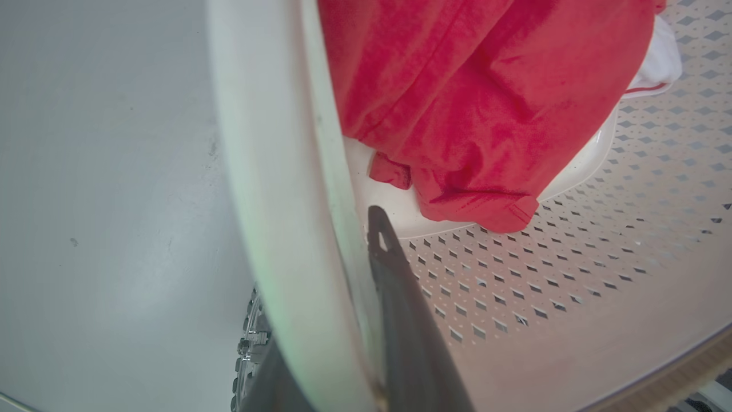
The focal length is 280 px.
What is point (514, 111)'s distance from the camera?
0.200 metres

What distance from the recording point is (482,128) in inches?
8.03

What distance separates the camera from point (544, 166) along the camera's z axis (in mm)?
223

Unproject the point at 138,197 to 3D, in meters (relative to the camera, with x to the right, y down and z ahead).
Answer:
(-0.351, 0.000, 0.425)

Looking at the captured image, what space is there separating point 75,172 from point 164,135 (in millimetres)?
141

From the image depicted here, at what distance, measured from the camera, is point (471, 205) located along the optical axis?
9.20 inches

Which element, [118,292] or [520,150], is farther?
[118,292]

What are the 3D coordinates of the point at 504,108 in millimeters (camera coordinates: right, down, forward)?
(99, -63, 198)

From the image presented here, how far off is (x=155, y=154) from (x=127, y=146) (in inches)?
1.56

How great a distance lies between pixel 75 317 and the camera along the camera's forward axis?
17.69 inches

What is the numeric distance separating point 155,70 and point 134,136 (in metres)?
0.101

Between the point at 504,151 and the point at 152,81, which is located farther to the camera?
the point at 152,81

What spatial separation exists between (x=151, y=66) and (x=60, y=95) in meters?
0.131

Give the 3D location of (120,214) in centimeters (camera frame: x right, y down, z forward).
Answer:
(-38.3, 2.6, 42.6)

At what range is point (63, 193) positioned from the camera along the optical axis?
0.399 meters

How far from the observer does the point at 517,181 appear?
9.04 inches

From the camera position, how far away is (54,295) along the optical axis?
1.415 ft

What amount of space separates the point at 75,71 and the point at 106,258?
0.930ft

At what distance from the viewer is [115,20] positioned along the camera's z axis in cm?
36.0

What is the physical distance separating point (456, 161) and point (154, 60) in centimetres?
43.7
